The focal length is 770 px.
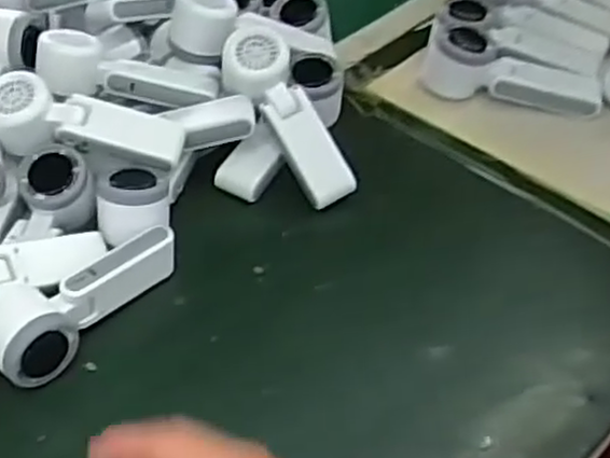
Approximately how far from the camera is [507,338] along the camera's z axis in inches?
27.04

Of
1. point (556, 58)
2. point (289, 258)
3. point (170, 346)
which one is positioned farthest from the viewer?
point (556, 58)

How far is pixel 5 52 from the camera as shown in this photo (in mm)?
685

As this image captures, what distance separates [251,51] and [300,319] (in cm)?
24.3

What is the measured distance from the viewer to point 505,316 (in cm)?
69.5

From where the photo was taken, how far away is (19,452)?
0.483m

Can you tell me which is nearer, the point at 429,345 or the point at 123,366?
the point at 123,366

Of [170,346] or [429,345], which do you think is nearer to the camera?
[170,346]

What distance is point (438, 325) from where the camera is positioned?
0.723m

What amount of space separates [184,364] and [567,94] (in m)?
0.466

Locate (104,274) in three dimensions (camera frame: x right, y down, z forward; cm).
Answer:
(-14.7, 3.3, 54.7)

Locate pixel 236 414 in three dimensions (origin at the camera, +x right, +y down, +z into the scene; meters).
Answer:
(-0.047, 0.127, 0.517)

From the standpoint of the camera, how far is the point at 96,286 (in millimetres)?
547

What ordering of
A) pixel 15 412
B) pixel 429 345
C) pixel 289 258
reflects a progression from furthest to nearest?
pixel 429 345
pixel 289 258
pixel 15 412

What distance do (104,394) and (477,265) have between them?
366mm

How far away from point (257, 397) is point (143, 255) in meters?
0.141

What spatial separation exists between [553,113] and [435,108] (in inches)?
4.21

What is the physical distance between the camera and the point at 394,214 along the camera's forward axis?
2.509ft

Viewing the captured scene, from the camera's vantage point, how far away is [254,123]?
2.217 ft

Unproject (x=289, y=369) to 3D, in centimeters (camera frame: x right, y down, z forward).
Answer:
(-1.2, 10.1, 54.9)

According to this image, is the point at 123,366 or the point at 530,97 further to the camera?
the point at 530,97

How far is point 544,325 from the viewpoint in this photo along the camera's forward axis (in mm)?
668

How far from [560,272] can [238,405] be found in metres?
0.308
